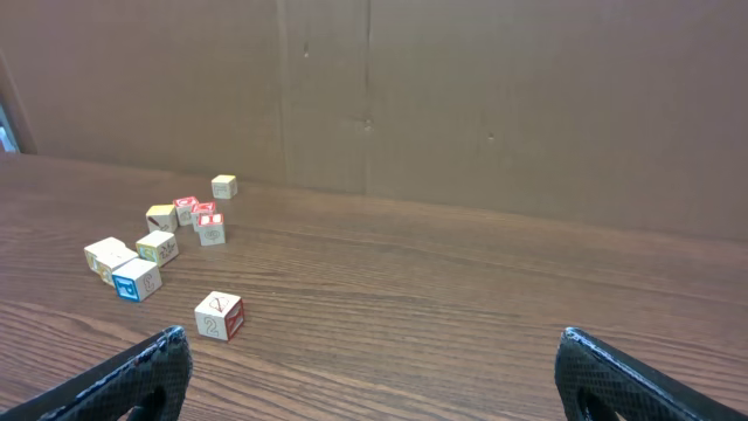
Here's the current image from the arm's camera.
1. Which one's closer to my fingers, the pale block located at (219, 311) or the blue-P block located at (125, 285)?
pale block
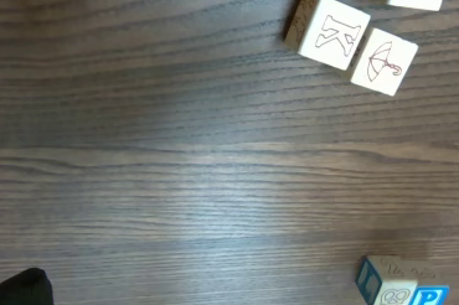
2. Which one's closer to my fingers, the blue-P block located at (427, 298) or the pale block located at (328, 24)?
pale block
